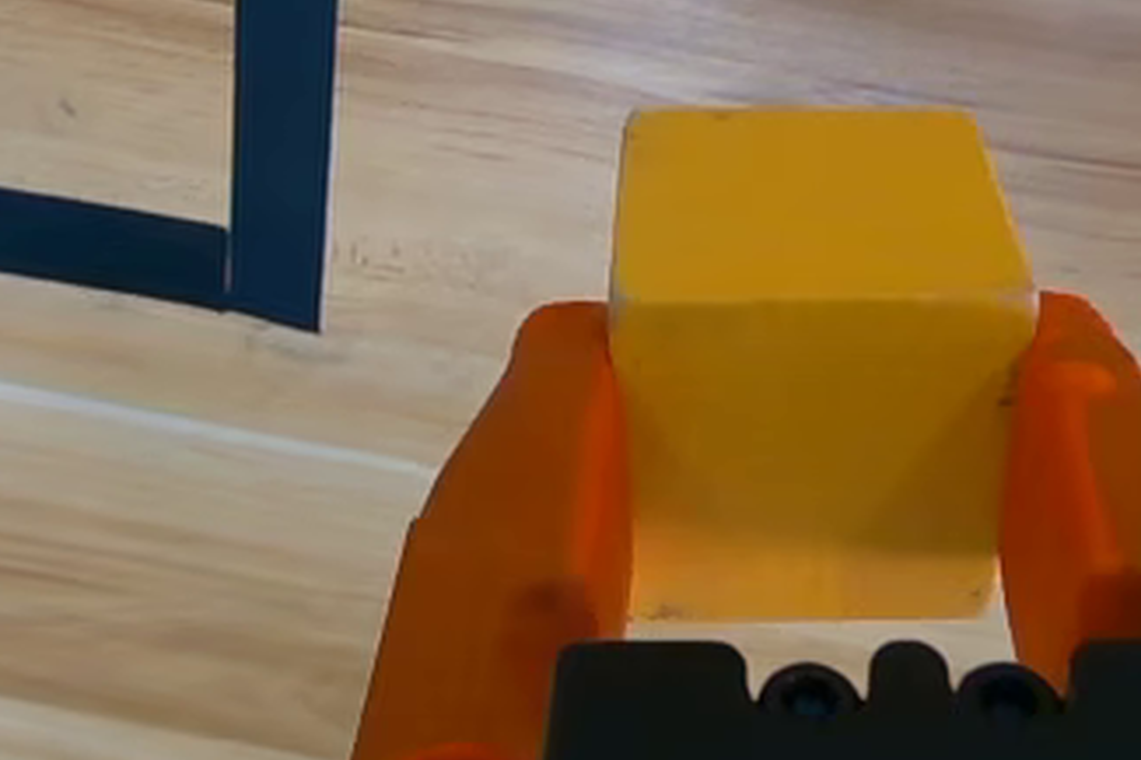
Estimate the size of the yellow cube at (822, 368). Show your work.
Physical size ~ 5.5 cm
Opposite edges: (822, 113), (822, 618)
Size in pixels = 618 - 113 = 505 px
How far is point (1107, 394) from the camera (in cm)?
12.1
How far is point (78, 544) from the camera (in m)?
0.317
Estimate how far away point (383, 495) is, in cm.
30.5
